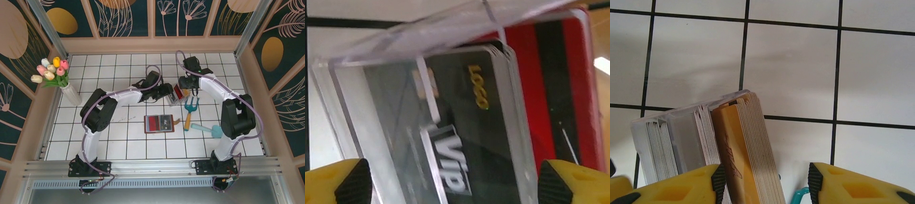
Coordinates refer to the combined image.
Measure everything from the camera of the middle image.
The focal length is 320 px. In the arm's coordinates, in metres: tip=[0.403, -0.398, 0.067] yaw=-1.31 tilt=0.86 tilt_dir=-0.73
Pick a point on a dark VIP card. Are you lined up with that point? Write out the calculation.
Dark VIP card: at (467, 129)
Where the gripper would land if it went straight down: (362, 136)
Gap right in the image ≈ 0.017 m
Gap up in the image ≈ 0.008 m
Image right, in the arm's axes = (cos(yaw), sin(yaw)) = (cos(-1.31), sin(-1.31)) = (0.258, -0.966)
Image up, in the arm's axes = (-sin(yaw), cos(yaw)) = (0.966, 0.258)
Move = gap right × image right + gap up × image up = 0.017 × (0.258, -0.966) + 0.008 × (0.966, 0.258) = (0.012, -0.014) m
New position = tip + move = (0.403, -0.398) + (0.012, -0.014) = (0.415, -0.412) m
Distance to move = √(0.012² + (-0.014)²) = 0.018 m
Lined up (within 0.02 m)? 0.018 < 0.02, so yes
